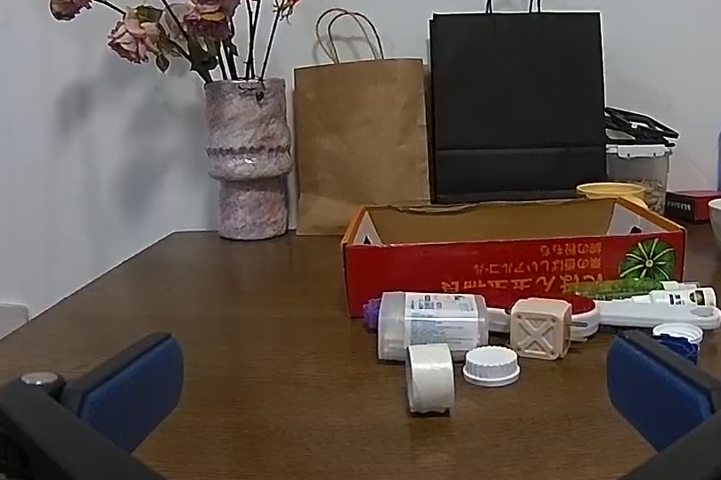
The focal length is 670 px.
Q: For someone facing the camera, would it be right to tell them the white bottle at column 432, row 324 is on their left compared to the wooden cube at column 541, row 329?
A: No
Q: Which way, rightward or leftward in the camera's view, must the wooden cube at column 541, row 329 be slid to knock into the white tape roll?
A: Leftward
